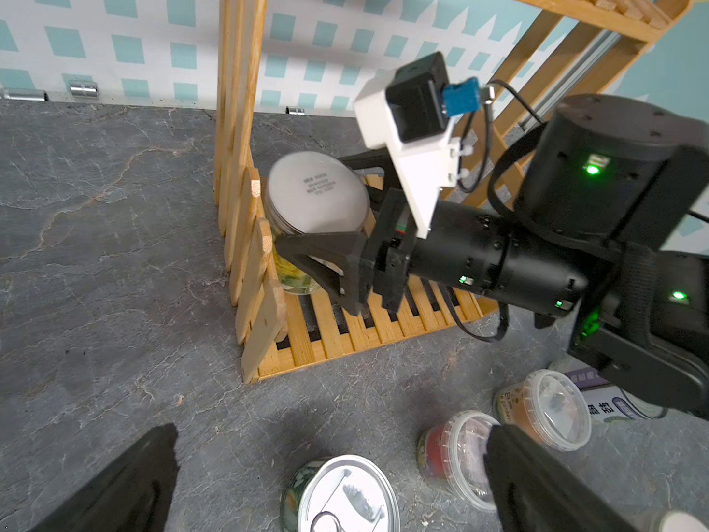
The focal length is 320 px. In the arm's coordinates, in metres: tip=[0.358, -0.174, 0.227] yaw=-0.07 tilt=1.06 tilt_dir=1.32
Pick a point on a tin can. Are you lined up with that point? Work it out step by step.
Tin can: pixel (341, 518)
Where the gripper would land if it went straight down: (249, 467)
Offset right in the picture: about 0.060 m
Offset up in the picture: about -0.029 m
Picture right, in the arm's axes = (cos(yaw), sin(yaw)) = (cos(-0.07), sin(-0.07)) = (0.998, -0.070)
Picture up, in the arm's axes = (-sin(yaw), cos(yaw)) = (0.070, 0.998)
Move = offset right * picture right + offset up * picture up = 0.060 * (0.998, -0.070) + (-0.029) * (0.070, 0.998) = (0.058, -0.033) m
Target = tip + move = (0.358, -0.174) + (0.058, -0.033) = (0.416, -0.207) m
Length of the move = sqrt(0.058^2 + (-0.033)^2) = 0.067 m
Lined up (within 0.02 m)? 0.067 >= 0.02, so no
